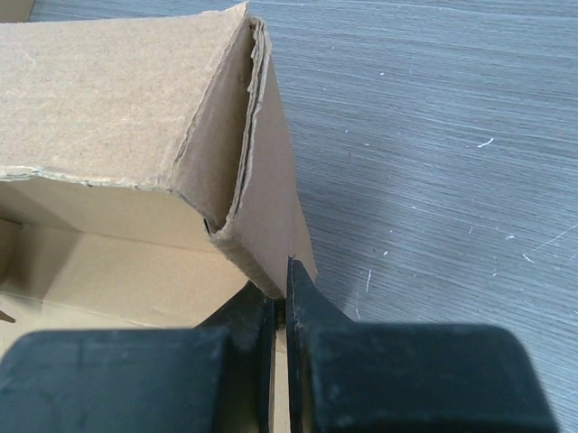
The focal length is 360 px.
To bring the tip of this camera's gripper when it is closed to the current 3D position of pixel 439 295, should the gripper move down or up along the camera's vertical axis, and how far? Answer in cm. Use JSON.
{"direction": "down", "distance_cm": 3.7}

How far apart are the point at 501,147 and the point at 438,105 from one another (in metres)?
0.06

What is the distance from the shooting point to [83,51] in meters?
0.09

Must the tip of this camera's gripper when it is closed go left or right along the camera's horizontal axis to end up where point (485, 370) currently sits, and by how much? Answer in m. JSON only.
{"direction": "right", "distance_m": 0.020}

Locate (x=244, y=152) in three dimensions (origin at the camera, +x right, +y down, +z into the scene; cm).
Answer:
(-0.9, -1.6, 8.4)

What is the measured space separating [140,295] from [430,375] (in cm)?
27.9

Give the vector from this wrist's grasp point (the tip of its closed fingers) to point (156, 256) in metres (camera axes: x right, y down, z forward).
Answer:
(-0.097, 0.010, 0.127)

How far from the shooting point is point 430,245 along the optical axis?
26.4 centimetres

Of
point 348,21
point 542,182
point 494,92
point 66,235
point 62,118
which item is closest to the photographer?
point 62,118

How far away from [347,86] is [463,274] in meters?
0.18

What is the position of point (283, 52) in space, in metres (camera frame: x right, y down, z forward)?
(-0.001, -0.159, 0.334)

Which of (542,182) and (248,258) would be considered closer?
(248,258)

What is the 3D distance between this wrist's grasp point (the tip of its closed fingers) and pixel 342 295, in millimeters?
143

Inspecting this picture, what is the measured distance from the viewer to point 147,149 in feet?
0.21

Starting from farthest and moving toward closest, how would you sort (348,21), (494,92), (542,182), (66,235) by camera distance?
(348,21), (66,235), (494,92), (542,182)

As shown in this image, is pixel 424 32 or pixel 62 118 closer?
pixel 62 118

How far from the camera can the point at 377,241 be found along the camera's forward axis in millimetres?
277

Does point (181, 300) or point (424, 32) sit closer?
point (181, 300)

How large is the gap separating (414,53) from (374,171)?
0.351ft

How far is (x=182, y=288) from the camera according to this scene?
270 mm

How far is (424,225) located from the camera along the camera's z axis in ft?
0.88

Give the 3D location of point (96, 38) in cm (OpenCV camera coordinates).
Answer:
(-5.2, -5.0, 9.7)

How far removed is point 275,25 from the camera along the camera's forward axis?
34.3 cm

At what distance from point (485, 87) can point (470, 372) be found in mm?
302

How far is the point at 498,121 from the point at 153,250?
0.924 feet

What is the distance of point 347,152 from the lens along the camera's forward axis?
297 millimetres

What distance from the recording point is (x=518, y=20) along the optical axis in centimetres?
27.4
